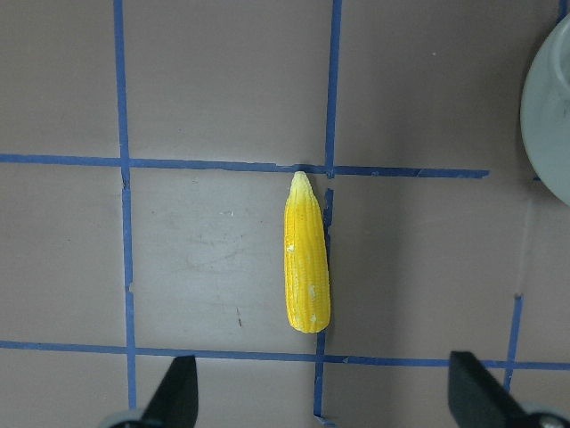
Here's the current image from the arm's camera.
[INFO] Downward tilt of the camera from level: 79 deg
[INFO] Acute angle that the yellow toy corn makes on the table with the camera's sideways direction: 87 deg
